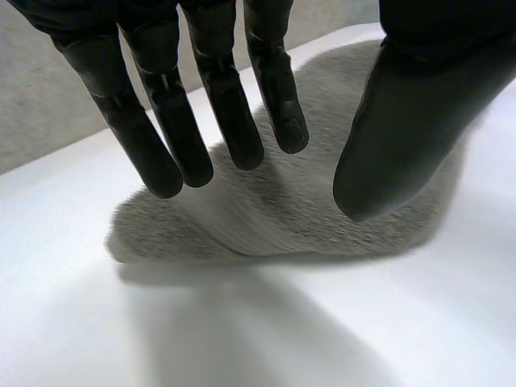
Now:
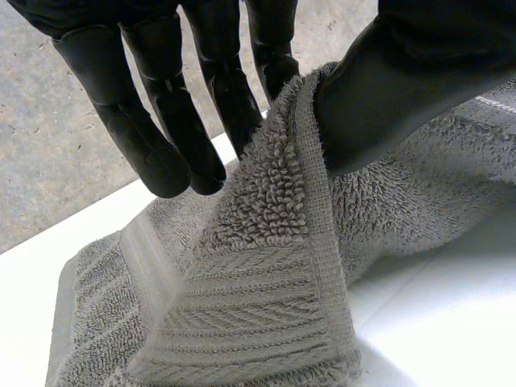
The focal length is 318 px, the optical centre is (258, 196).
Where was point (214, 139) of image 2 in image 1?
hidden
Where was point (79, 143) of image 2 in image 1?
[21, 101]
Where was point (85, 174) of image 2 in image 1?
[28, 131]
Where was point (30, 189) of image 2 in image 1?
out of view
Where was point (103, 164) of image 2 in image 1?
[46, 123]
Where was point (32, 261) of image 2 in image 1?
out of view
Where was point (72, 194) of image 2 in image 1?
[13, 149]
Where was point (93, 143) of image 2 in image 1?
[35, 102]
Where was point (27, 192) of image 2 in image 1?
out of view
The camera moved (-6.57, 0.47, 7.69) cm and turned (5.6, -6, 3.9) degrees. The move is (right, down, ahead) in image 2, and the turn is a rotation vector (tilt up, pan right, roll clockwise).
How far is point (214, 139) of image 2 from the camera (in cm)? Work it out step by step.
In image 1: hidden, so can't triangulate
Depth ≈ 65.8 cm
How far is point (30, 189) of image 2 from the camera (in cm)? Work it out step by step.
In image 1: out of view, so can't triangulate
Depth ≈ 52.8 cm
